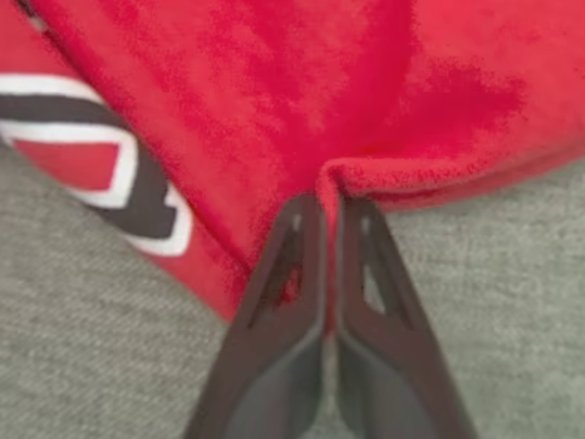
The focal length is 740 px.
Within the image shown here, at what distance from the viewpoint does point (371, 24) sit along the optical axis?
105mm

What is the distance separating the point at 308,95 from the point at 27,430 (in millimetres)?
62

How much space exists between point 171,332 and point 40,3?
5.1cm

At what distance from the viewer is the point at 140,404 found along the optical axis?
0.105m

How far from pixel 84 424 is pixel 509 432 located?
0.191ft

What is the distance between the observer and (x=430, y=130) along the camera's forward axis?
10.0 cm

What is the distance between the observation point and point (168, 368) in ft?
0.345

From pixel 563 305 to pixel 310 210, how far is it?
39 millimetres

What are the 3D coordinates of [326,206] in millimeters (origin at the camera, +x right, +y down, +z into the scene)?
(4, -2, 95)

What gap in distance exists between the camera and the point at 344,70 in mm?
104

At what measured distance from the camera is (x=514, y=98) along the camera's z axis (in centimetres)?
9.8

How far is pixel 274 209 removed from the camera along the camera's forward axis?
101mm

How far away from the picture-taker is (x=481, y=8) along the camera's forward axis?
0.103 m

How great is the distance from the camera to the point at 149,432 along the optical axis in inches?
4.09

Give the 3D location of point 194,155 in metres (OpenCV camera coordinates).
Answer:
(-0.014, -0.009, 0.101)

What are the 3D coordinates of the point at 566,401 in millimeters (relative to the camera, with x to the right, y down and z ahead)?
(37, 24, 101)
